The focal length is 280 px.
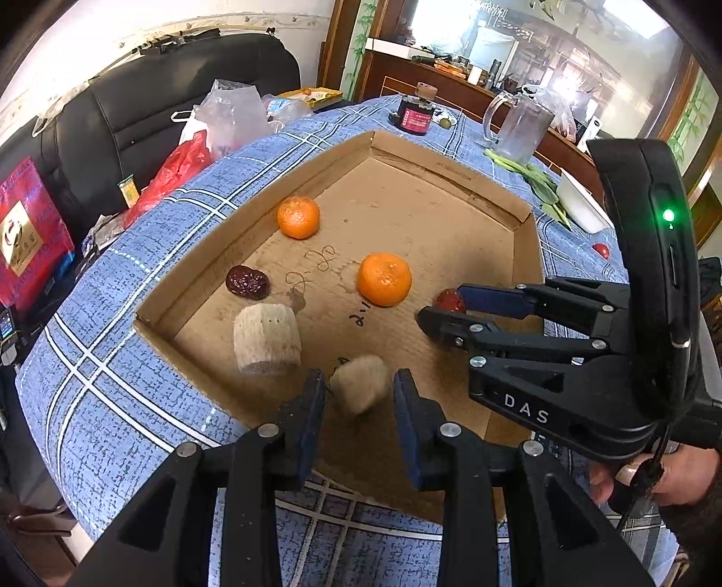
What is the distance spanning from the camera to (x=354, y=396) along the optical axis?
11.9 cm

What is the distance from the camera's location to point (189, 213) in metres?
0.177

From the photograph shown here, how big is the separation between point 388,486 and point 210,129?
790mm

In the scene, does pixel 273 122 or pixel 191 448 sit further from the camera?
pixel 273 122

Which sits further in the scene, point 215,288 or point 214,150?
point 214,150

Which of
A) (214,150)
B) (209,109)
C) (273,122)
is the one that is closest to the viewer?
(209,109)

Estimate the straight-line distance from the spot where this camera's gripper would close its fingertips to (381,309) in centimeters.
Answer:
5.8

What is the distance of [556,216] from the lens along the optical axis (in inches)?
13.82

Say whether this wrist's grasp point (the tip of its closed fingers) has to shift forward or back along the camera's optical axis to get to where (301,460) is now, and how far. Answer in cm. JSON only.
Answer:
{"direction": "back", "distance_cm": 6.3}

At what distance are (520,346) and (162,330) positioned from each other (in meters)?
0.179

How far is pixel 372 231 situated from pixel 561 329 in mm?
199

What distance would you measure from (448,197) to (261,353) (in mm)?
260

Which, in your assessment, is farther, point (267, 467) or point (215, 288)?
point (215, 288)

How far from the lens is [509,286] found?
224mm

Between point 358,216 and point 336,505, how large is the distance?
20.7cm

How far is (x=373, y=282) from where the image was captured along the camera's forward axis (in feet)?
0.525

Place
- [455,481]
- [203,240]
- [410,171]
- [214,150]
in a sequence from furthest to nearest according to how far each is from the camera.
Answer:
[214,150] → [410,171] → [203,240] → [455,481]

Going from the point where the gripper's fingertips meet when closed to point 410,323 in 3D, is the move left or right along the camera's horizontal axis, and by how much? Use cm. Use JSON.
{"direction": "right", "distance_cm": 3.3}

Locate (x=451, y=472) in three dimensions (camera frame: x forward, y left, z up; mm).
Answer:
(60, -24, -44)

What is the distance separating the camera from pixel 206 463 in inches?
2.48

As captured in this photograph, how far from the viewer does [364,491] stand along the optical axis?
9.0cm

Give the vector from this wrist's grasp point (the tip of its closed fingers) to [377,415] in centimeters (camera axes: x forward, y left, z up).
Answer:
(0.8, -1.0, -2.4)

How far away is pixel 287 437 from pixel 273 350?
52 mm

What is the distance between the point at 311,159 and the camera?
203 mm

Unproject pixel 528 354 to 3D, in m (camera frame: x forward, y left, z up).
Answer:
(0.102, -0.072, -0.022)

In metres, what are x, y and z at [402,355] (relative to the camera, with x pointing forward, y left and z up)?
(0.162, -0.025, -0.031)

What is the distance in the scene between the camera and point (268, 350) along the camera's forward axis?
0.118 m
